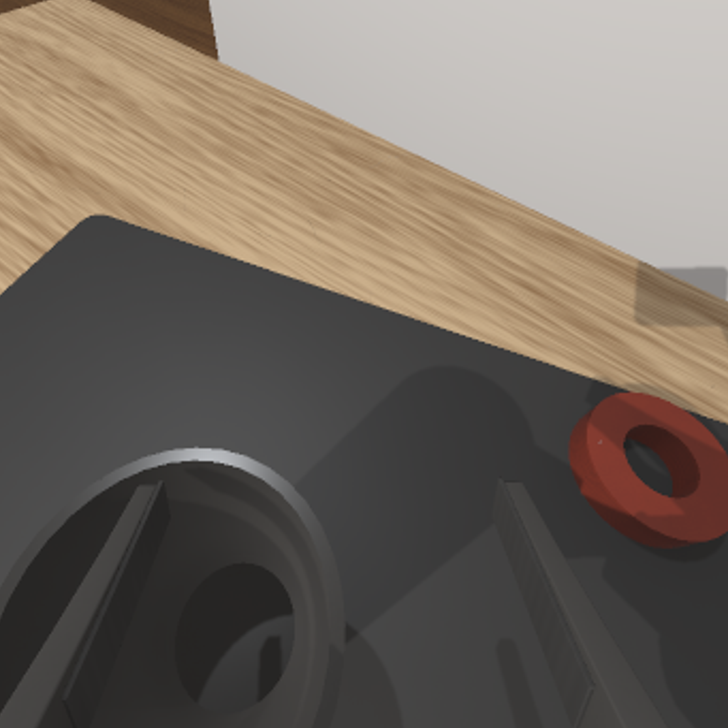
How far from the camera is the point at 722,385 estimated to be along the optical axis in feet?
0.859

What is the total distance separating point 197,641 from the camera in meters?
0.184

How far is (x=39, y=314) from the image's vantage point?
242mm

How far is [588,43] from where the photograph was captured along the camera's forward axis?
37.9cm

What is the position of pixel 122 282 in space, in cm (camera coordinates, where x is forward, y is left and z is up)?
(25.7, 14.6, 5.1)

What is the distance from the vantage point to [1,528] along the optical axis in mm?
196

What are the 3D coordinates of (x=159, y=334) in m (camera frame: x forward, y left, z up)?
(0.244, 0.115, 0.019)

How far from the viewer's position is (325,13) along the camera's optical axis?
0.494 meters

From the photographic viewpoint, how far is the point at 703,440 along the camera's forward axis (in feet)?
0.734

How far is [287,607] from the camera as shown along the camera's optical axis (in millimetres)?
192

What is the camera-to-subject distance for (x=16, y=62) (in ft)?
1.172

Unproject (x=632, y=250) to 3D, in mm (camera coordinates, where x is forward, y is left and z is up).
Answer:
(516, -311, 138)
